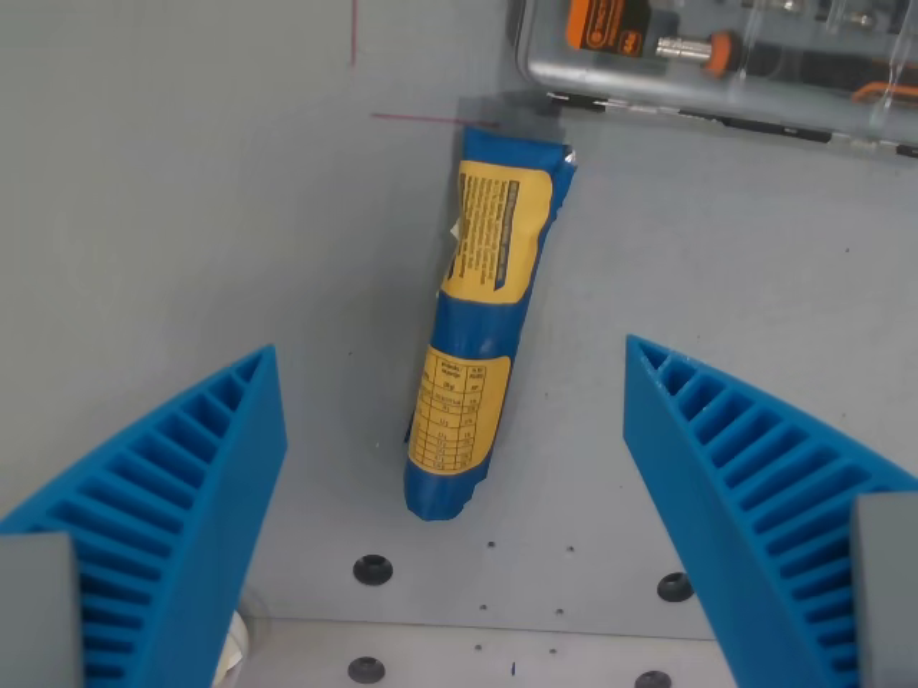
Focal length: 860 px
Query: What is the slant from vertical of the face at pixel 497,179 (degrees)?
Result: 64
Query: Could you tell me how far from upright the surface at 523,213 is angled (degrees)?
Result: 85
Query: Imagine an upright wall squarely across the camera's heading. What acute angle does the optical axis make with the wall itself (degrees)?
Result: 25
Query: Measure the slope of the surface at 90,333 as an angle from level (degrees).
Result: 0
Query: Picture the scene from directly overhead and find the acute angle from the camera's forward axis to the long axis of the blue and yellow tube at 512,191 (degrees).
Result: 14
